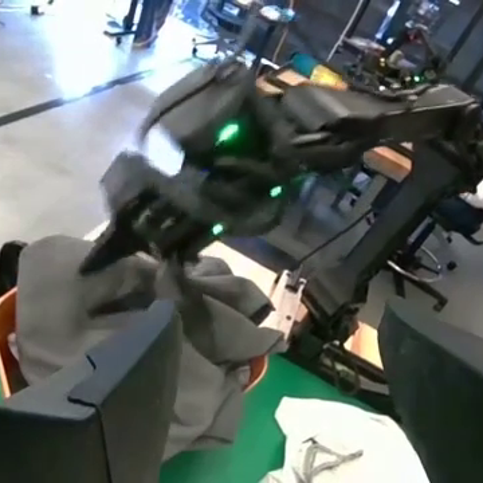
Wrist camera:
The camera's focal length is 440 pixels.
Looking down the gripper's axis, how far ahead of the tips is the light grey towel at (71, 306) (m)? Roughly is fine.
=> 0.29 m
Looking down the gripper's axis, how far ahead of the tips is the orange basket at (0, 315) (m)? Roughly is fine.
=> 0.29 m
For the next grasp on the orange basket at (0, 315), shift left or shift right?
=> left
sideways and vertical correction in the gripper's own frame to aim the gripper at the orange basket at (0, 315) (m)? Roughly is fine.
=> left 0.25 m, then down 0.16 m
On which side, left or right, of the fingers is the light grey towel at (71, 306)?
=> left
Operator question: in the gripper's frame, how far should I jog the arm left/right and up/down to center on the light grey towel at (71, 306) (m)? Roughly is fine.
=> left 0.18 m, then down 0.15 m
